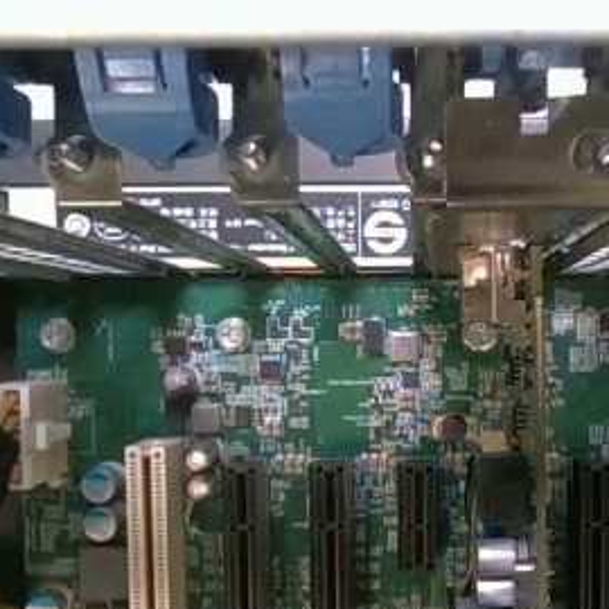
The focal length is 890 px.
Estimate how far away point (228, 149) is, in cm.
10.0
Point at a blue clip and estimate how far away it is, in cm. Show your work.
Position in the image: (341, 91)
Opposite edges: (285, 106), (400, 106)
Span in pixels = 400 - 285 = 115 px
True span: about 1.2 cm
Depth = focal length * true span / span in pixels = 890 * 1.2 / 115 = 9.3 cm
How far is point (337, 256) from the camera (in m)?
0.174
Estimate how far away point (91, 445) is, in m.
0.212
